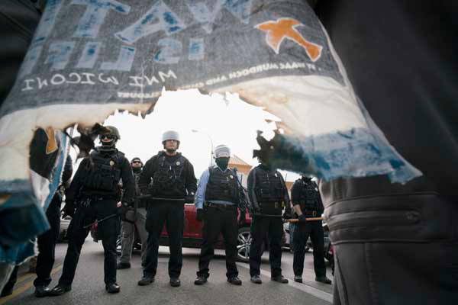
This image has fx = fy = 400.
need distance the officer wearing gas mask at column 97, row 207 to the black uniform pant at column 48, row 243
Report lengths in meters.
0.61 meters.
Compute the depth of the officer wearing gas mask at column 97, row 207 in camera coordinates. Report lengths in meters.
4.50 meters.
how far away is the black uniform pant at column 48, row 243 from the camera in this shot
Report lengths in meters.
4.28 meters.
